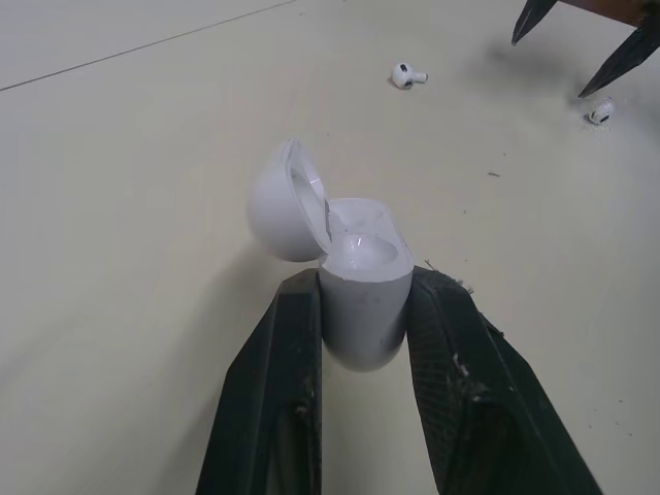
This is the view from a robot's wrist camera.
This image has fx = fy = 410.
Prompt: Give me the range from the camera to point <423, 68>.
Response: 0.323 meters

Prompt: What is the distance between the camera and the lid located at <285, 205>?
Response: 0.083 meters

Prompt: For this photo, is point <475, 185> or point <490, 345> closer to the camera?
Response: point <490, 345>

